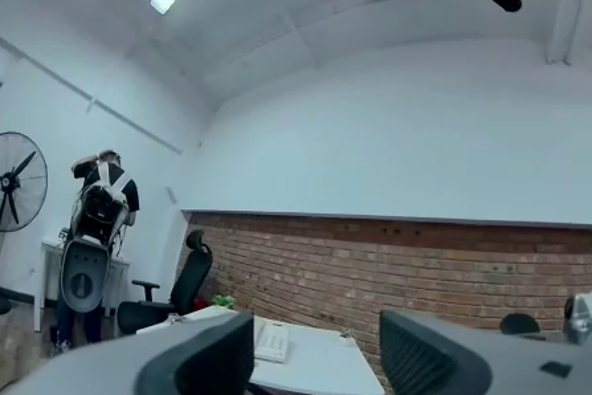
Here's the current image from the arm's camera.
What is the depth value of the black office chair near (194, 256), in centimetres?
153.3
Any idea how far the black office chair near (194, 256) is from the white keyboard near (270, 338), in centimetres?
126.2
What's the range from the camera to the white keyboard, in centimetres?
64.7
